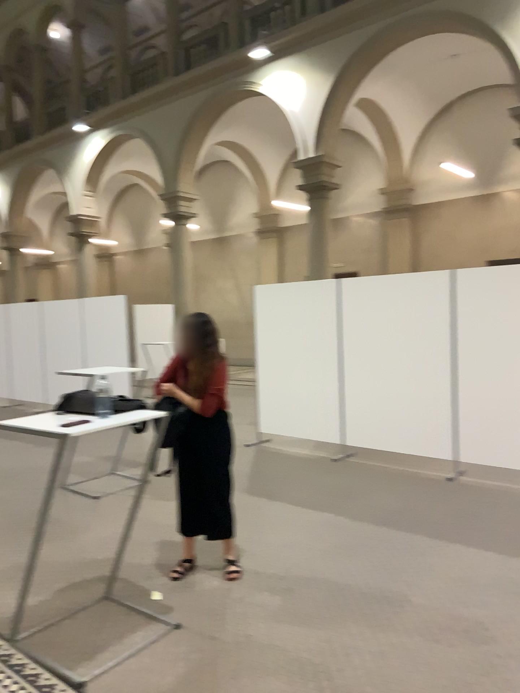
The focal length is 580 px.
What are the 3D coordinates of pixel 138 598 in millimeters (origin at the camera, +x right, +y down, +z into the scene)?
(-663, 1426, 3178)

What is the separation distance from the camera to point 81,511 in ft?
15.0

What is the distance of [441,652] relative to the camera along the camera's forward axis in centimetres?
263

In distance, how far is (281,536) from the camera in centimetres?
401

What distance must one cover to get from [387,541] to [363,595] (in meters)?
0.77

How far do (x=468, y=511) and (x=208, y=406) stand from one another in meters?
2.35

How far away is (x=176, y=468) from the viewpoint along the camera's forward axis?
3469mm

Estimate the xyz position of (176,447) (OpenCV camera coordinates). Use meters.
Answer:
(-0.48, 0.63, 3.37)

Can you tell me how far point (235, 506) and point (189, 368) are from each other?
5.61 feet

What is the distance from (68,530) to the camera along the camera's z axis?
4.20 meters

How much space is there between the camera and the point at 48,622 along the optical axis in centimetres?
296

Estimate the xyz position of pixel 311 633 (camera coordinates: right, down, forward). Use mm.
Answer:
(255, 1427, 2801)

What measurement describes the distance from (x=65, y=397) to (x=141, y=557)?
4.39 feet

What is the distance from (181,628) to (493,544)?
2.13 meters

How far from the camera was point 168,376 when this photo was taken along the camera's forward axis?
3.49 m

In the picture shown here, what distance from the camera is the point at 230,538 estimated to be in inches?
139

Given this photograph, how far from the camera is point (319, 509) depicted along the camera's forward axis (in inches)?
178
